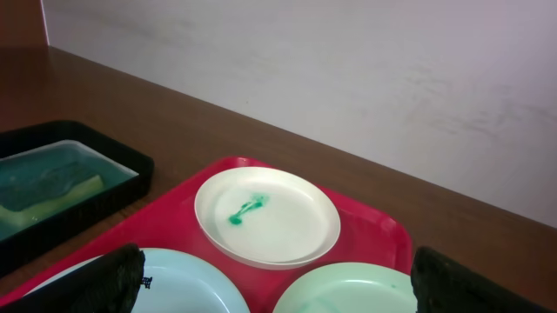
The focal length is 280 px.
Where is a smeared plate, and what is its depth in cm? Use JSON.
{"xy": [267, 216], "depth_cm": 38.0}
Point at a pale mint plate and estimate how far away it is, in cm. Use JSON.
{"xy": [345, 287], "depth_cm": 29.5}
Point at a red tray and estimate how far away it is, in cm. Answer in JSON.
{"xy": [374, 242], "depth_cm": 38.0}
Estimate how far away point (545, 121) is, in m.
0.474
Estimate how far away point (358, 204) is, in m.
0.427
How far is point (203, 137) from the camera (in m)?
0.554
